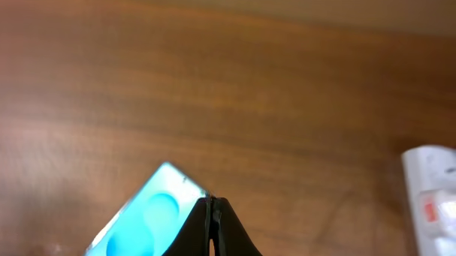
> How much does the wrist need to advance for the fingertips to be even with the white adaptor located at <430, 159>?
~176 millimetres
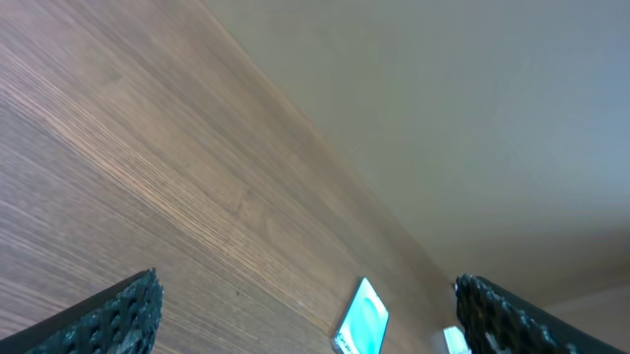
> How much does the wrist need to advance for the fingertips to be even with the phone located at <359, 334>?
~188 millimetres
